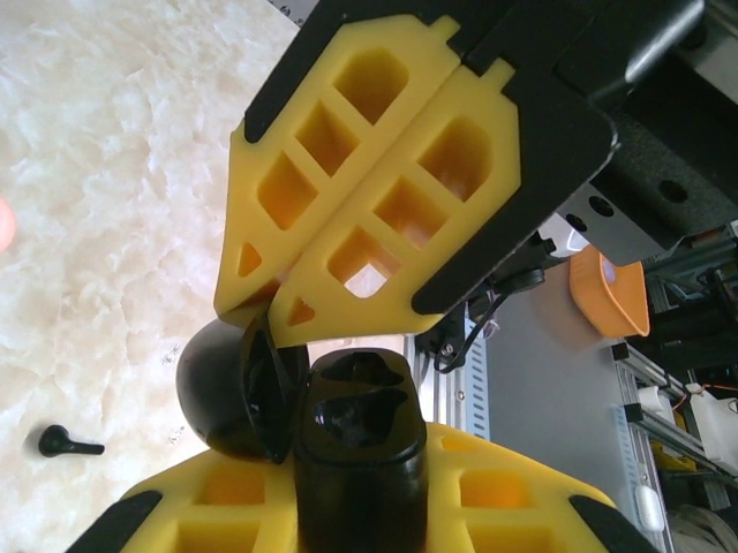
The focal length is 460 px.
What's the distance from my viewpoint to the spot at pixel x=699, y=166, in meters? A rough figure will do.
~0.08 m
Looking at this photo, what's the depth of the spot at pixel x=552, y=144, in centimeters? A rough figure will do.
~7 cm
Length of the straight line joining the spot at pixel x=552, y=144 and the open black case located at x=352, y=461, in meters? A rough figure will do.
~0.05 m
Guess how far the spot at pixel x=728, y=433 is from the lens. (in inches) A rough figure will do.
~40 in
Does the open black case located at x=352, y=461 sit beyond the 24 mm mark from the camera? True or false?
true
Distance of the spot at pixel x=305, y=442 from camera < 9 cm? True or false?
true
